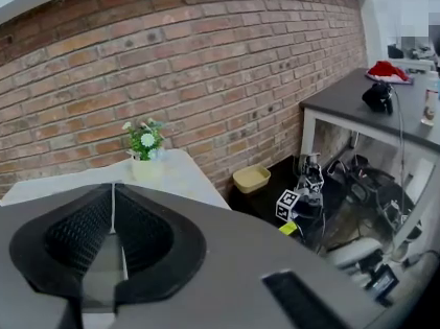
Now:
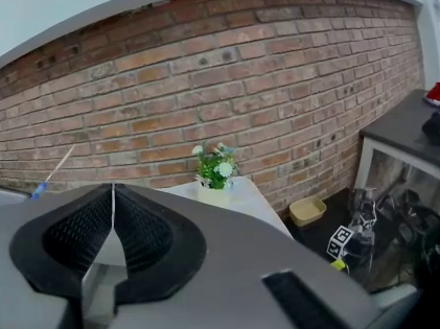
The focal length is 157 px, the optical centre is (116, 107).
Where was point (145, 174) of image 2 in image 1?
[85, 155]
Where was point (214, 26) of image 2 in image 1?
[140, 10]
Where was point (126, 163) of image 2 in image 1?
[66, 146]
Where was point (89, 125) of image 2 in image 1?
[27, 113]
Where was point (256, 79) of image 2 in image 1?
[182, 58]
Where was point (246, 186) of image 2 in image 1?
[181, 158]
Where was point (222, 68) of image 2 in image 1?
[147, 49]
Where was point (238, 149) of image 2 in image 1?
[169, 124]
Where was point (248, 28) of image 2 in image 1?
[173, 10]
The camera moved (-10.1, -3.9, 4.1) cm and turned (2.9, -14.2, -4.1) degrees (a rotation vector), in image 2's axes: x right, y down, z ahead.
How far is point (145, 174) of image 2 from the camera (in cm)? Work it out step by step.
In image 1: (85, 155)
Lens distortion: too large to triangulate
Depth by eye ≈ 58.8 cm
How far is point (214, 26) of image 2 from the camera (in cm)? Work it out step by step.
In image 1: (140, 10)
Lens distortion: too large to triangulate
Depth by eye ≈ 46.0 cm
